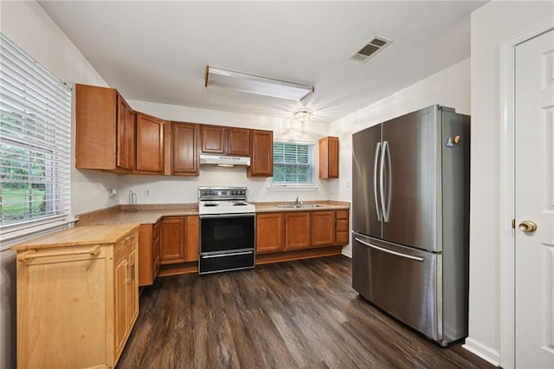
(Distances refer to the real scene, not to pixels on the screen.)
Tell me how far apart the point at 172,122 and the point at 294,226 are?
2.55m

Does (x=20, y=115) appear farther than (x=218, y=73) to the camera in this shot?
No

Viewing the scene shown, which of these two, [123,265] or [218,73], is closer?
[123,265]

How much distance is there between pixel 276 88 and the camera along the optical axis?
2.93 metres

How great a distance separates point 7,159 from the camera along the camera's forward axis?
4.63ft

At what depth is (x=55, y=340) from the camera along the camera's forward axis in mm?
1394

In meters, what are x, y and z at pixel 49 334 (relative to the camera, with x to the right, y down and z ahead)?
(-1.39, 0.92, 1.38)

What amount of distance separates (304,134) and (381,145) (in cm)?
250

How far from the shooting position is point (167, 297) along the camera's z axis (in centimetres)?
257

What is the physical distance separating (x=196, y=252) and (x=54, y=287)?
1899 millimetres

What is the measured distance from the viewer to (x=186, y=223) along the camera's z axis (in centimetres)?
323

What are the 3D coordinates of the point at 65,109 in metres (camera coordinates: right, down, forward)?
(-1.87, -0.66, 1.99)

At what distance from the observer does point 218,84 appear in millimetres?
2865

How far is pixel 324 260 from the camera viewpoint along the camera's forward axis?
13.0 feet

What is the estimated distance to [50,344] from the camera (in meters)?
1.38

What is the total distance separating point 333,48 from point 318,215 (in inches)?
101

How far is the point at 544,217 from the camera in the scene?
4.55 ft

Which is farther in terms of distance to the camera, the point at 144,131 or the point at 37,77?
the point at 144,131

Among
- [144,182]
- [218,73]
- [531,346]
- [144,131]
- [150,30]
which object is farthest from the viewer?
[144,182]

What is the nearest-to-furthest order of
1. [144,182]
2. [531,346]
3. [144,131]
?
[531,346] → [144,131] → [144,182]

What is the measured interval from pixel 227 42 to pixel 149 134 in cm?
177

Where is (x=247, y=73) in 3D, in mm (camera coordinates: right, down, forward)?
(-351, -1309, 2656)

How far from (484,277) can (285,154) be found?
3.42 meters
